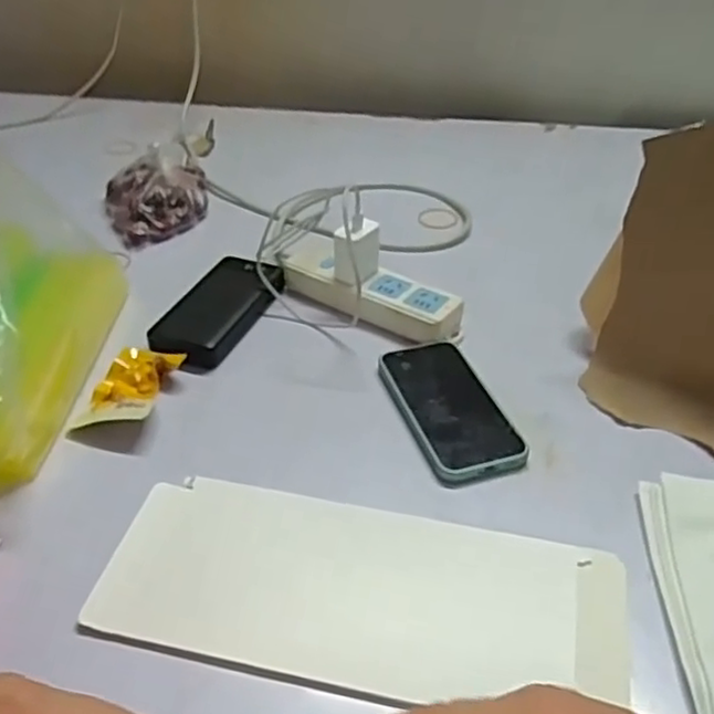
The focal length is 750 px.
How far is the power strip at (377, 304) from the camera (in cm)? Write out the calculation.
Edges: (283, 262), (460, 328)
Actual size across the line of sight: about 19.0 cm
Size in pixels = sqrt((460 - 283)^2 + (328 - 262)^2) = 189 px
Depth = focal length * actual size / size in pixels = 750 * 19.0 / 189 = 75.4 cm
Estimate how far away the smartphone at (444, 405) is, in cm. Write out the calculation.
Edges: (418, 346), (492, 477)
Actual size across the line of sight: about 12.8 cm
Size in pixels = sqrt((492 - 418)^2 + (477 - 346)^2) = 150 px
Depth = focal length * actual size / size in pixels = 750 * 12.8 / 150 = 64.0 cm
